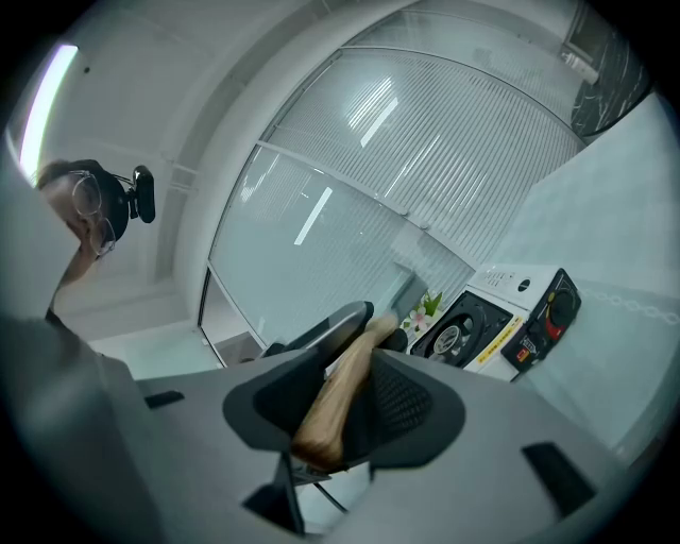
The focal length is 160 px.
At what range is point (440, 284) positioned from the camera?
1.866 ft

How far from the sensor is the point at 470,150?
0.481 meters

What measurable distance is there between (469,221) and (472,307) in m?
0.434

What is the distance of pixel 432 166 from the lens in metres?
0.554

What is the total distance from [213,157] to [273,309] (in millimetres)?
1808

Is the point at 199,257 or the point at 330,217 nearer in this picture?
the point at 330,217

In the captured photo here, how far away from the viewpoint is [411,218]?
0.592 m

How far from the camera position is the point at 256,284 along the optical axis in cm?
96.5

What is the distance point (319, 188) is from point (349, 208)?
8.15 inches

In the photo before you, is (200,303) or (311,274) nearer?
(311,274)

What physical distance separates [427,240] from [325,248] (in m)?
0.449

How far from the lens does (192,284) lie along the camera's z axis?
1379mm

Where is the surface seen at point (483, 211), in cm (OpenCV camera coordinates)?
(55.8, -23.2, 48.8)

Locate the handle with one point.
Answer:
(339, 392)

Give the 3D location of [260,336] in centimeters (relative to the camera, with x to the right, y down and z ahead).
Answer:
(-54.8, 44.4, 98.3)

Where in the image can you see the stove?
(510,304)

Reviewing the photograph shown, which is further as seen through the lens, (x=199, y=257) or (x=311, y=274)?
(x=199, y=257)

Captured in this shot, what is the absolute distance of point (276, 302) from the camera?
35.38 inches

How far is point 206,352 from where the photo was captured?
1.331 metres
